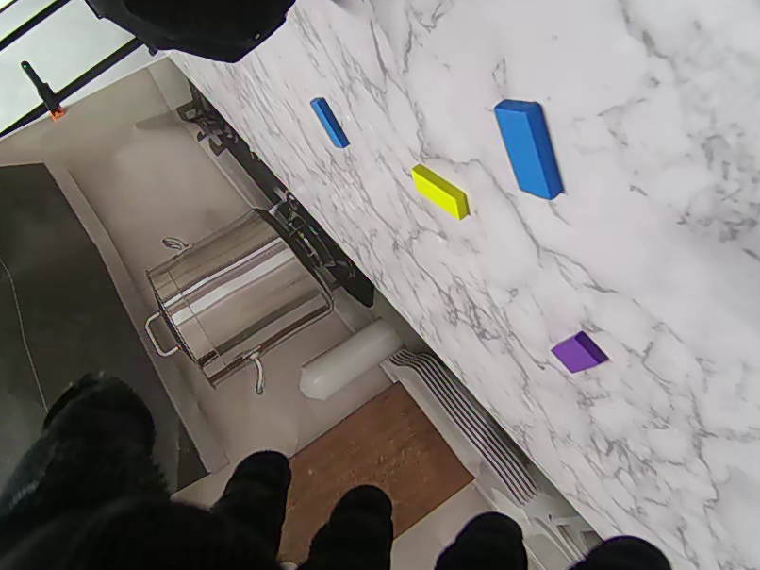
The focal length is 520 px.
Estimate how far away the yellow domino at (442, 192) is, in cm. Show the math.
True size ≈ 4.5 cm
Endpoints: (413, 173), (469, 211)
Apparent size = √((469 - 413)² + (211 - 173)²) = 68 px
Distance from the camera = focal length × true size / apparent size = 520 × 4.5 / 68 = 34.4 cm
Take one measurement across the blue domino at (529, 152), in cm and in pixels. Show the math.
True size ≈ 4.5 cm
Endpoints: (515, 100), (543, 198)
Apparent size = √((543 - 515)² + (198 - 100)²) = 102 px
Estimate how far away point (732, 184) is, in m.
0.149
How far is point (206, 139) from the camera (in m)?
1.038
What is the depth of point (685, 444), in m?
0.276
